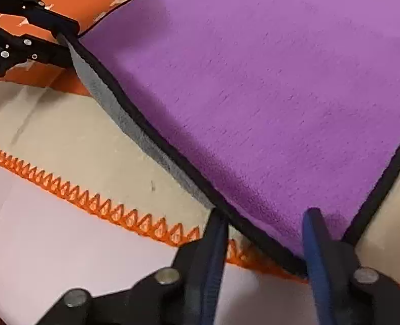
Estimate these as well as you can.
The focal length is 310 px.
* **depth to the spot at pixel (128, 42) (cm):** 24.7
* **the spot at pixel (149, 189) depth (from camera) (cm):** 17.2
* **the spot at pixel (71, 65) depth estimate (cm):** 25.0
* **depth at the spot at pixel (248, 78) (cm):** 19.1
* **Euclidean the spot at pixel (128, 42)–the spot at pixel (21, 188) (cm):** 14.7
* **the spot at pixel (137, 161) depth (cm):** 18.3
